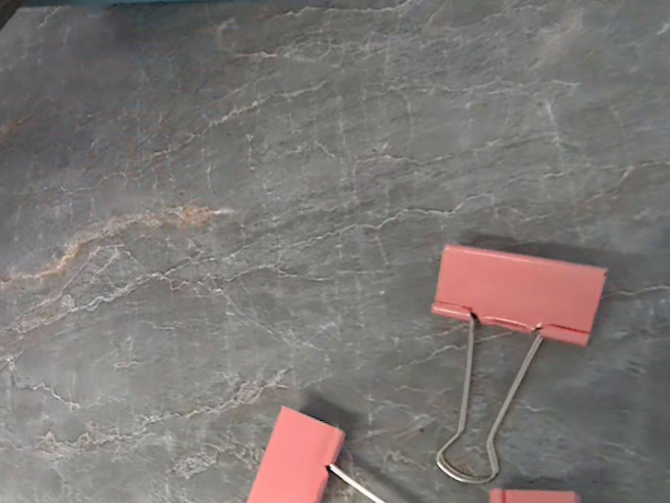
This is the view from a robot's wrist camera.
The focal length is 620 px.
the depth at pixel column 365, row 163? In metres, please.
=> Roughly 0.298 meters.
the depth at pixel column 81, row 117? In metres, please.
=> Roughly 0.355 meters.
the depth at pixel column 410, row 420? In metres, please.
=> Roughly 0.253 meters.
the depth at pixel column 541, row 148? In metres, please.
=> Roughly 0.281 meters.
the depth at pixel column 11, row 239? In metres, please.
=> Roughly 0.340 meters.
the depth at pixel column 63, row 40? In metres, please.
=> Roughly 0.381 meters.
From where this photo was taken, how far away is pixel column 296, row 58? In metres, please.
=> Roughly 0.327 meters.
